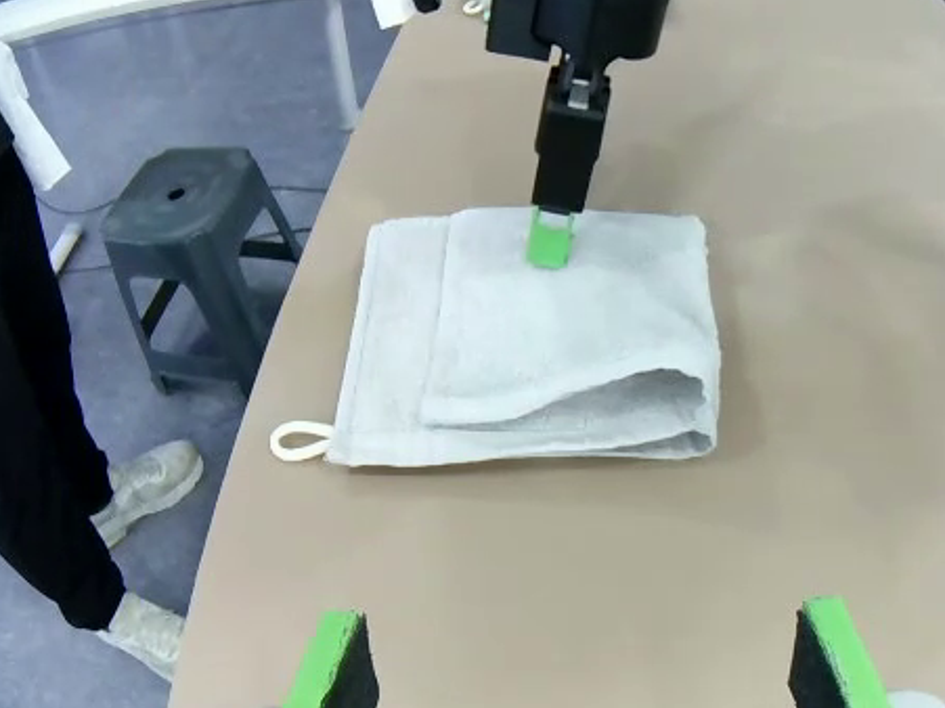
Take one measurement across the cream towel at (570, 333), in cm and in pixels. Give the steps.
Actual size ≈ 20.5 cm
Opposite edges: (353, 340), (716, 329)
Size in the image = √((716 - 353)² + (340 - 329)²) = 363 px
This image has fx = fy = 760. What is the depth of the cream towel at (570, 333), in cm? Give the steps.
Depth = focal length · actual size / size in the image = 760 · 20.5 / 363 = 42.9 cm
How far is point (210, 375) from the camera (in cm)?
140.3
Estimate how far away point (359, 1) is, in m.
2.411
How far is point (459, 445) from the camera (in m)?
0.384
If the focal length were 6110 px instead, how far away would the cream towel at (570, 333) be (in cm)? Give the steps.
Depth = focal length · actual size / size in the image = 6110 · 20.5 / 363 = 345.1 cm
